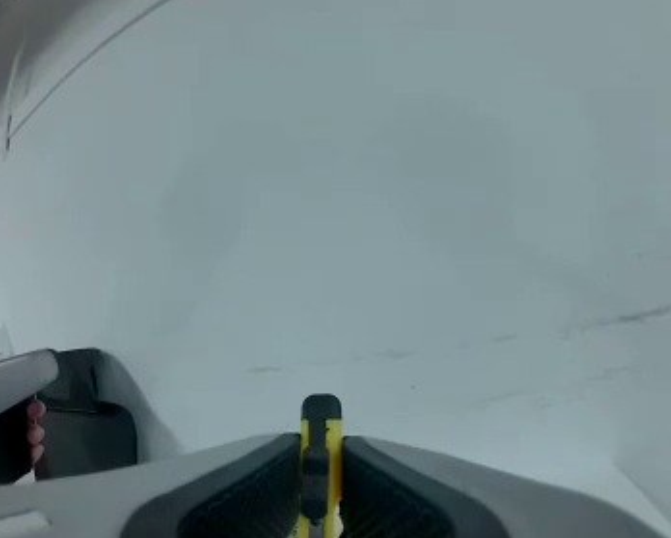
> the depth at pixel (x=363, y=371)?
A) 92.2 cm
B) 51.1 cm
B) 51.1 cm
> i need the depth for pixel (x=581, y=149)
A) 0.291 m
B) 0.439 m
B) 0.439 m
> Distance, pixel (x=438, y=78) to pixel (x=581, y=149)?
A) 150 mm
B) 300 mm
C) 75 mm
B) 300 mm
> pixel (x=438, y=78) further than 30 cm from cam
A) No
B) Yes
B) Yes
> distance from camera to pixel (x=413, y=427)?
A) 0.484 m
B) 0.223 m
A) 0.484 m
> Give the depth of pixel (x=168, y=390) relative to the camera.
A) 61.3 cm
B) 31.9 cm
A) 61.3 cm
